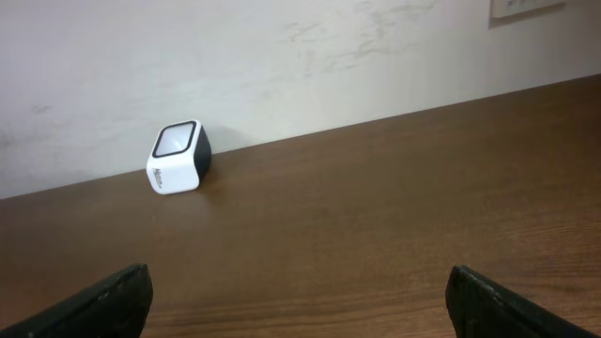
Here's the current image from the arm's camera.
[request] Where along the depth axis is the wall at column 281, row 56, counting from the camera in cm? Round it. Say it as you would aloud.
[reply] Fifty-six centimetres.
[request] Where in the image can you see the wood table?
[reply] column 377, row 216
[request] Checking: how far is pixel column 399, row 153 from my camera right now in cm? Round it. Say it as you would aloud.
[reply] Forty-eight centimetres.
